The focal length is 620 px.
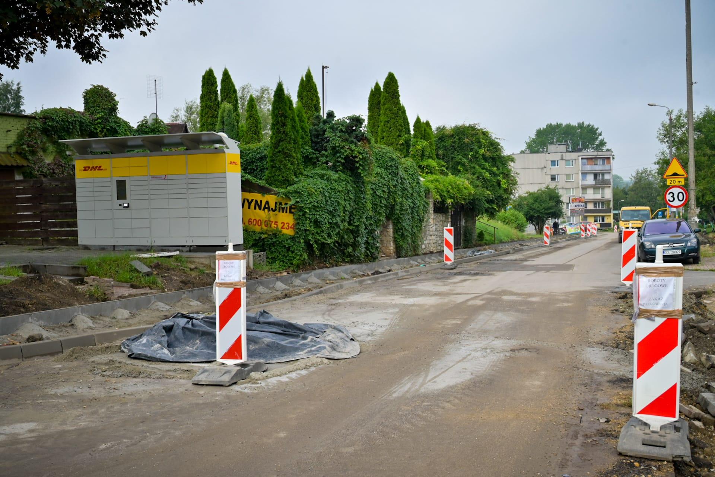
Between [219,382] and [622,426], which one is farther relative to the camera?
[219,382]

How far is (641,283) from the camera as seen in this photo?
4.95 meters

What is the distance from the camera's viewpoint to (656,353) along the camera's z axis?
4.88 metres

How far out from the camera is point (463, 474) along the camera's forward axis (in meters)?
4.24

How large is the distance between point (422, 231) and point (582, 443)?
2275cm

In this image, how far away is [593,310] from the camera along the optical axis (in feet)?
37.9

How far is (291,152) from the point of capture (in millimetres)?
17938

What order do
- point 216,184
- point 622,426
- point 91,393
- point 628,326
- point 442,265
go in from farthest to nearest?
point 442,265 > point 216,184 > point 628,326 > point 91,393 > point 622,426

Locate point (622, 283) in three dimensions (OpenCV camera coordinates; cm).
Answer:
(637, 109, 1484)

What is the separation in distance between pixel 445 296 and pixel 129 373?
26.7 feet

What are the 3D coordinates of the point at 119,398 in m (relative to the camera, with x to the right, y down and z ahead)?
(-2.35, 1.58, 6.11)

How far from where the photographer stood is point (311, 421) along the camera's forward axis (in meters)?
5.36

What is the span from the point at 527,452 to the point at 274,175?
14.1m

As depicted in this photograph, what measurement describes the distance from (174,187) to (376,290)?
576 centimetres

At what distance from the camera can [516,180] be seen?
129 ft

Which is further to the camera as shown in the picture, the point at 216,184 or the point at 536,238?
the point at 536,238

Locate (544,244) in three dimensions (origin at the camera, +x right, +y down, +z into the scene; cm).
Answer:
(1285, 40, 4244)

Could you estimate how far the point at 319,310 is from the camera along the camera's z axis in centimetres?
1197

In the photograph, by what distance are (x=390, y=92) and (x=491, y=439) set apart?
29883 mm

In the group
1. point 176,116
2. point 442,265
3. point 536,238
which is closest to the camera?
point 442,265

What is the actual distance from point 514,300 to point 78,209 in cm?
1156

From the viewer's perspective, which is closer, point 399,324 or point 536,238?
point 399,324

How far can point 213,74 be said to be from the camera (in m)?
34.2
